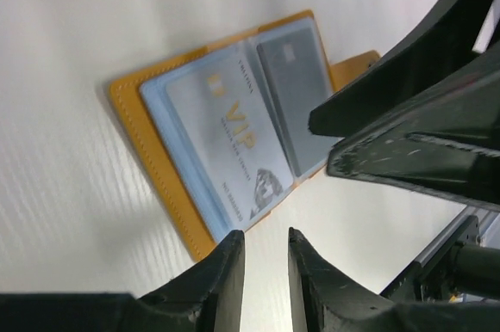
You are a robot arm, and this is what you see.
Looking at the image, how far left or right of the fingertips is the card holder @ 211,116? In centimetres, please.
2.8 centimeters left, roughly.
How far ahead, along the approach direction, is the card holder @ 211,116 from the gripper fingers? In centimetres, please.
About 6.3 centimeters along the axis.
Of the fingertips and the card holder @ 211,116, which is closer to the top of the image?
The card holder @ 211,116 is closer to the top edge than the fingertips.
